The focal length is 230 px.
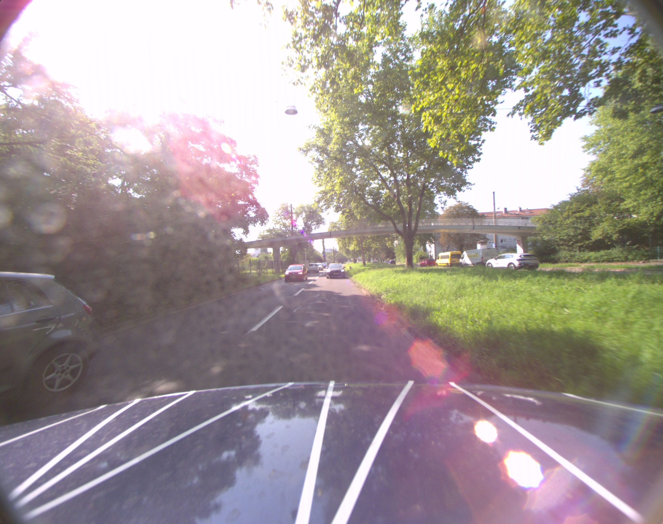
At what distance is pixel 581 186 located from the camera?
101 ft

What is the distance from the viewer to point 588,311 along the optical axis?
404 cm

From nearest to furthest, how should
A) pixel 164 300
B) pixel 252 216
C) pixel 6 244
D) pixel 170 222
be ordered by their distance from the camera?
pixel 6 244 < pixel 170 222 < pixel 164 300 < pixel 252 216

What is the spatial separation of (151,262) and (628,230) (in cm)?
3811

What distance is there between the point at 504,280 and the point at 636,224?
2457cm

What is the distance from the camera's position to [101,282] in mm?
5781

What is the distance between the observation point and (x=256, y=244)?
32.4 metres

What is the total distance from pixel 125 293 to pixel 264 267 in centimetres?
1862

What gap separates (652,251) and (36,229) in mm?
35296

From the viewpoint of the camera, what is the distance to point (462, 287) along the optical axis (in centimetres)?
775

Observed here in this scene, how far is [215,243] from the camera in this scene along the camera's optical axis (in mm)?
12303

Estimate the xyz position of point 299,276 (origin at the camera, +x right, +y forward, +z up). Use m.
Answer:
(-2.75, 19.49, -0.98)

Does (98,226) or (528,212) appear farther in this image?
(528,212)

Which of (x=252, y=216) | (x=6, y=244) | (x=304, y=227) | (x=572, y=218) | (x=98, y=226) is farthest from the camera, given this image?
(x=304, y=227)

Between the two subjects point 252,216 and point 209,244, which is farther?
point 252,216

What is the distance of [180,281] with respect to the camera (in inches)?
364

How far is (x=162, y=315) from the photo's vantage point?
25.0 feet

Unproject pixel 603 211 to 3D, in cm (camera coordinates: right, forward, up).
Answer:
(2640, 2267, 513)

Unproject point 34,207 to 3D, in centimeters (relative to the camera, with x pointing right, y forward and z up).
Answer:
(-627, 490, 120)

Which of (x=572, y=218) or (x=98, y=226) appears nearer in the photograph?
(x=98, y=226)

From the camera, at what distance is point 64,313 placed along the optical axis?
2942mm

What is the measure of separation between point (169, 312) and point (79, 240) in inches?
136

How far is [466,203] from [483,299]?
52.2 meters
